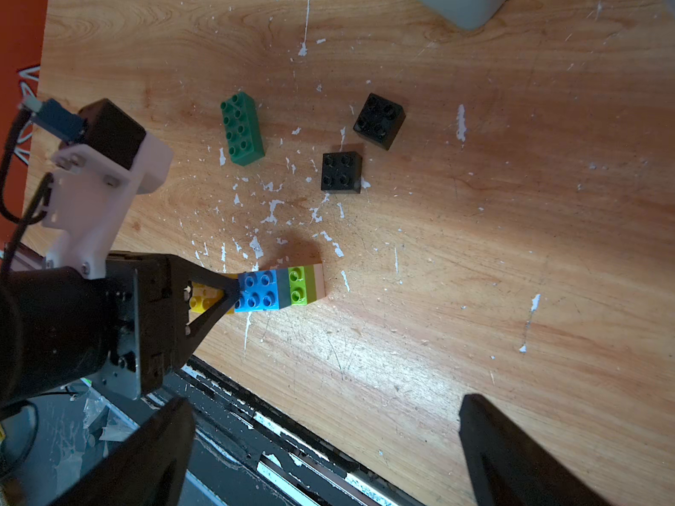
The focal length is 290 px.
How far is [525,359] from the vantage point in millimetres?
221

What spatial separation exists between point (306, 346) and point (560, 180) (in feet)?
0.817

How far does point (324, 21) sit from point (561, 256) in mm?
286

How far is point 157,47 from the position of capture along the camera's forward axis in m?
0.375

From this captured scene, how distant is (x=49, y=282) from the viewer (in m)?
0.140

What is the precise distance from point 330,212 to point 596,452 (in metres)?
0.258

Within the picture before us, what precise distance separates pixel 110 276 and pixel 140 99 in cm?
35.1

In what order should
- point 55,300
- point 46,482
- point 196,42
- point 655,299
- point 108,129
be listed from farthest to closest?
point 46,482
point 196,42
point 655,299
point 108,129
point 55,300

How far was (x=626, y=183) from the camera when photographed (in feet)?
0.651

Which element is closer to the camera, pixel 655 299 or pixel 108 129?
pixel 108 129

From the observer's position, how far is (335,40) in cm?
27.6

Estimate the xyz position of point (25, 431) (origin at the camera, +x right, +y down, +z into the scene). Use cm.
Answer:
(-58.7, 31.3, 51.9)

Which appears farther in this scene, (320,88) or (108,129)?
(320,88)

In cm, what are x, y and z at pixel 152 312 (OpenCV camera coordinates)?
(-10.6, 3.2, 16.0)

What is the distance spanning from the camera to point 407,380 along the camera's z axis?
0.254 metres

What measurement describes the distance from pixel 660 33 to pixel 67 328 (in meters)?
0.388

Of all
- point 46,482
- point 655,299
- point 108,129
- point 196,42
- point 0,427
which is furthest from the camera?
point 0,427

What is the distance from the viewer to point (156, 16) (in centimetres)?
37.5

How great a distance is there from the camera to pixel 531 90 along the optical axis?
0.712 ft

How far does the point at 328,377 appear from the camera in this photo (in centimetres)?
28.3

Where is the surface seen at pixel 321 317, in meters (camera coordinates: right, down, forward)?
(-0.017, 0.059, 0.285)

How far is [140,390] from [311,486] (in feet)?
0.721

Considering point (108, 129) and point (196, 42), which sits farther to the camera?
point (196, 42)
